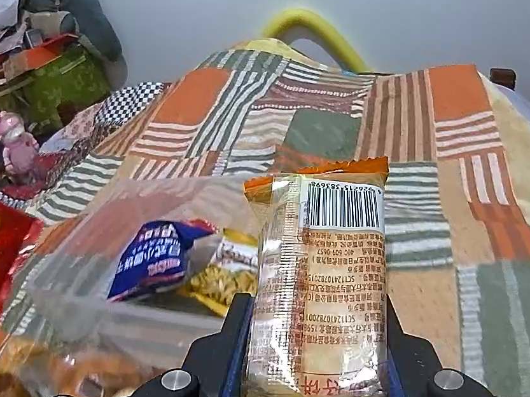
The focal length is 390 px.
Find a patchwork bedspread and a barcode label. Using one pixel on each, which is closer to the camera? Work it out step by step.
Patchwork bedspread: at (497, 270), depth ≈ 27.5 cm
Barcode label: at (331, 204), depth ≈ 11.3 cm
Compare the depths: 11.3 < 27.5
Closer: barcode label
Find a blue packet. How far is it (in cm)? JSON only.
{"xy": [154, 262], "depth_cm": 29.7}
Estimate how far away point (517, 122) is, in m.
0.533
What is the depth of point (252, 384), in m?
0.083
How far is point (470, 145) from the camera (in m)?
0.540
